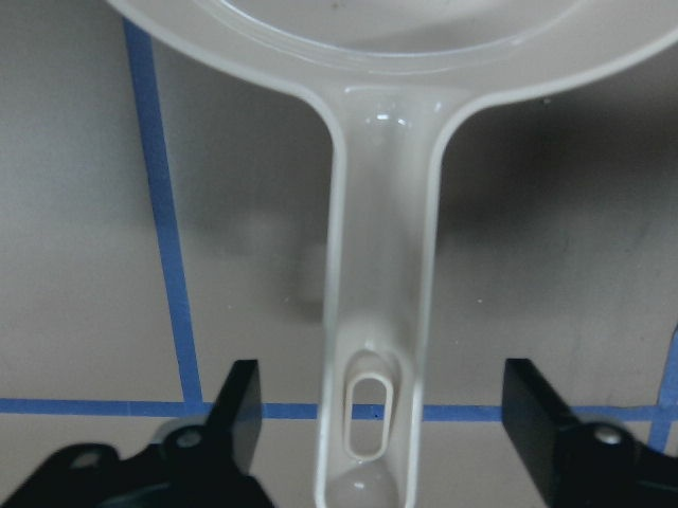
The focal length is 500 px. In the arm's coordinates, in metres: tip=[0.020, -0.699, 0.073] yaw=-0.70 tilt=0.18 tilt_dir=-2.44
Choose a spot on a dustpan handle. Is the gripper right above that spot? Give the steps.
Dustpan handle: pixel (378, 316)
Spot straight below the gripper: (383, 373)
Error right in the image ≈ -0.001 m
Error up in the image ≈ 0.025 m
Image right, in the arm's axes = (cos(yaw), sin(yaw)) = (cos(-0.70), sin(-0.70)) = (0.765, -0.644)
Image up, in the arm's axes = (-sin(yaw), cos(yaw)) = (0.644, 0.765)
Move = error right × image right + error up × image up = -0.001 × (0.765, -0.644) + 0.025 × (0.644, 0.765) = (0.015, 0.020) m
Target = tip + move = (0.020, -0.699) + (0.015, 0.020) = (0.035, -0.679) m
Length of the move = √(0.015² + 0.020²) = 0.025 m
Lined up (within 0.02 m)? 0.025 ≥ 0.02, so no
